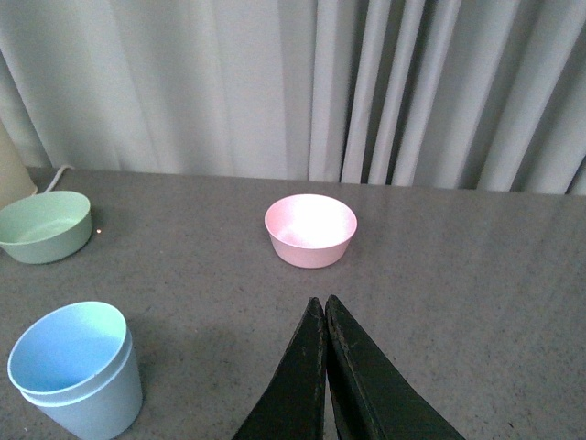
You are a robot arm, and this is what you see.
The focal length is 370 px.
Report the point-to-point distance between the surface at 55,174 and the surface at 158,309. Tell me briefly. Looks like 42.8 cm.
How far from the camera would you say the surface at 83,321 is? Tell me briefly. Roughly 29.5 cm.
Guess how far the surface at 340,196 is from the lens. Tell me briefly. 61.1 cm or so.
please estimate depth for the surface at 343,377
Tell me briefly. 7.7 cm, roughly.
The surface at 55,174 — depth? Tell me briefly. It's 66.4 cm away.
